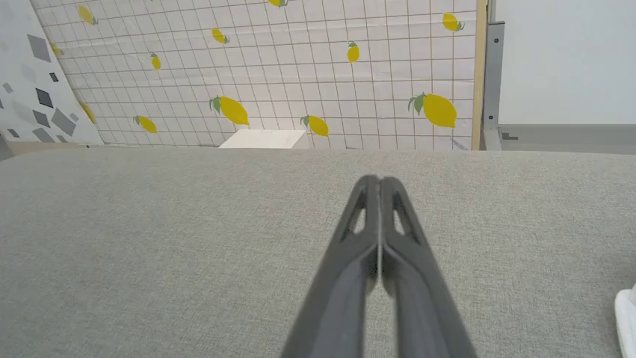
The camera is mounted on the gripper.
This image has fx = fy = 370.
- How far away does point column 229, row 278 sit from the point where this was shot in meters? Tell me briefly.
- About 0.311 m from the camera.
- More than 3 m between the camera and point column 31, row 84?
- no
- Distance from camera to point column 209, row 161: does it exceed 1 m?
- no
